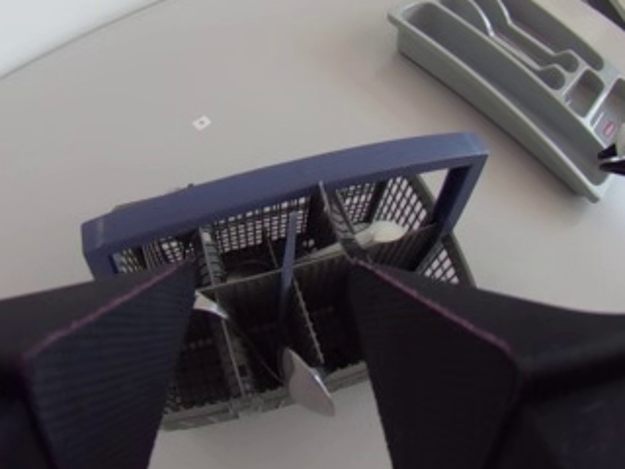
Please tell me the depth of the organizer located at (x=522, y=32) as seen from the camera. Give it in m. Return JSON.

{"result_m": 0.589}

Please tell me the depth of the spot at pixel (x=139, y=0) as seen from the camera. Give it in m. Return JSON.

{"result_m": 0.576}

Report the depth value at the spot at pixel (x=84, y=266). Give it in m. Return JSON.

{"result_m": 0.383}

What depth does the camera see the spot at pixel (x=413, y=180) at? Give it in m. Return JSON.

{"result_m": 0.322}

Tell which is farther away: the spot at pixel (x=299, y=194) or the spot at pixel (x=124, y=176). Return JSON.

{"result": "spot at pixel (x=124, y=176)"}

